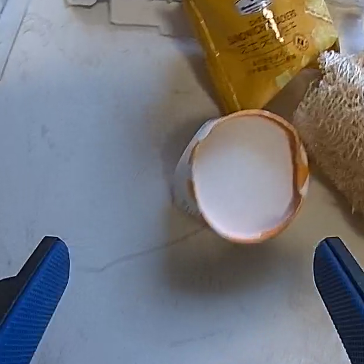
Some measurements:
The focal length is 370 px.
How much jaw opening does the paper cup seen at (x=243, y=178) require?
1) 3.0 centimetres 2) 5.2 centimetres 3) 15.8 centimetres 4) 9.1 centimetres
2
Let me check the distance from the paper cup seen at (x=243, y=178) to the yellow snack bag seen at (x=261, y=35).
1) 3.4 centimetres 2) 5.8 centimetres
2
